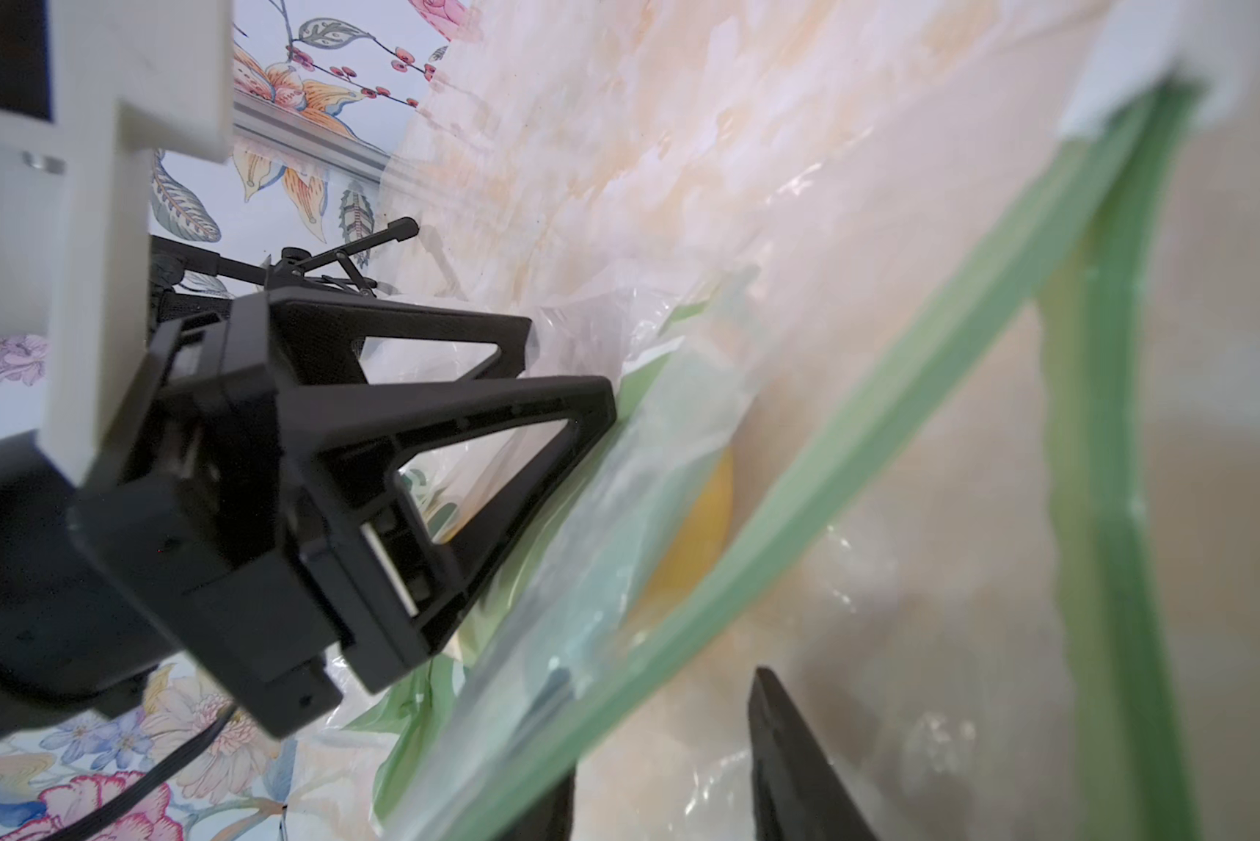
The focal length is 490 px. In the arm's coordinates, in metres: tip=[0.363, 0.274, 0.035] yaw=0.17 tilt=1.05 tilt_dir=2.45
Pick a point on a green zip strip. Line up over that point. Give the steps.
Green zip strip: pixel (1138, 806)
Where the gripper would land: (749, 685)
Error right in the picture ~ 0.063 m
Error up in the picture ~ -0.003 m
Picture right, in the arm's axes = (cos(yaw), sin(yaw)) = (cos(0.17), sin(0.17)) = (0.986, 0.169)
Picture up, in the arm's axes = (-sin(yaw), cos(yaw)) = (-0.169, 0.986)
Move = error right * picture right + error up * picture up = 0.063 * (0.986, 0.169) + (-0.003) * (-0.169, 0.986) = (0.063, 0.008) m
Goal = tip + move = (0.363, 0.274) + (0.063, 0.008) = (0.426, 0.282) m
Distance to move = sqrt(0.063**2 + 0.008**2) = 0.064 m
Lined up to begin with (within 0.02 m)? 0.064 >= 0.02, so no
